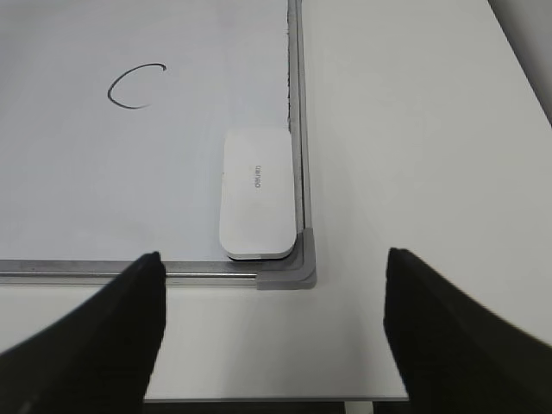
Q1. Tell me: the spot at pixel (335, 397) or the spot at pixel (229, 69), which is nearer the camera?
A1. The spot at pixel (335, 397)

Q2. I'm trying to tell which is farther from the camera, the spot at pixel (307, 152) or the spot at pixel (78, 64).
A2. The spot at pixel (78, 64)

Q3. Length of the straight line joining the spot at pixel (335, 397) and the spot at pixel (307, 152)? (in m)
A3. 0.211 m

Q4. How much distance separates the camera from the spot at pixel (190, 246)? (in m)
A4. 0.342 m

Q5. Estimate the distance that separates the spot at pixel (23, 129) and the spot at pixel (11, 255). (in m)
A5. 0.142 m

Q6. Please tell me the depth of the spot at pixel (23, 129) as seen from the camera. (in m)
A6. 0.418 m

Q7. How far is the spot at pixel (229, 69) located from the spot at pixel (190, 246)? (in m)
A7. 0.220 m

